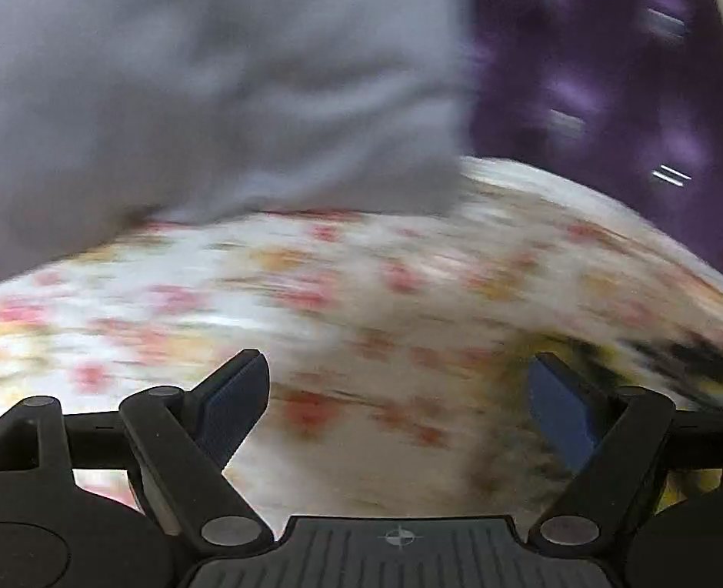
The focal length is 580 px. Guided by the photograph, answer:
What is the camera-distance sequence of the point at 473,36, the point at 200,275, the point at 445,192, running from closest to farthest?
1. the point at 200,275
2. the point at 445,192
3. the point at 473,36

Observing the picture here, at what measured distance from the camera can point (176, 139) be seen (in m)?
0.247

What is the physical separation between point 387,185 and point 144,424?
0.829 ft

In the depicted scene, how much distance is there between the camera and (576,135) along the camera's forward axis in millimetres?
424

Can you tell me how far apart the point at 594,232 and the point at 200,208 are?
0.267 m

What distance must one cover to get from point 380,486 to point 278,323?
88mm

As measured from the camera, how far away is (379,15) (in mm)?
270

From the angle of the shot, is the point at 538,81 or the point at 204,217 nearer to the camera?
the point at 204,217

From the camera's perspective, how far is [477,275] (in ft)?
1.049

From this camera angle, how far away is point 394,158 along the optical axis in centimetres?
31.2

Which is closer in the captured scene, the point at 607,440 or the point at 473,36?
the point at 607,440

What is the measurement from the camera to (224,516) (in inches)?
2.71

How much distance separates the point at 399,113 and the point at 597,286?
16.4 cm

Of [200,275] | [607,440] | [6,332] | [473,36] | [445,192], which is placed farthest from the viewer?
[473,36]

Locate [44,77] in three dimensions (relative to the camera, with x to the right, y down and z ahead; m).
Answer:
(-0.133, -0.085, 0.198)

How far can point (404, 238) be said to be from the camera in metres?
0.330

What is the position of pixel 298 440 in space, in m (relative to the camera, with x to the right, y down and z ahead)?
(-0.025, 0.058, 0.221)

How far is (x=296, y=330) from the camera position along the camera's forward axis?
0.853 ft

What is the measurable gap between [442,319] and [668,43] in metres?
0.291

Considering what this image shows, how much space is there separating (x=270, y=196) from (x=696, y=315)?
285 mm

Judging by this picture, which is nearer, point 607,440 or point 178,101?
point 607,440

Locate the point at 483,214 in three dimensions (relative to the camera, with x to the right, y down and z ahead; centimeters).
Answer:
(8.2, -5.3, 38.0)

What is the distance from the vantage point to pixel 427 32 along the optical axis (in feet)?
0.962
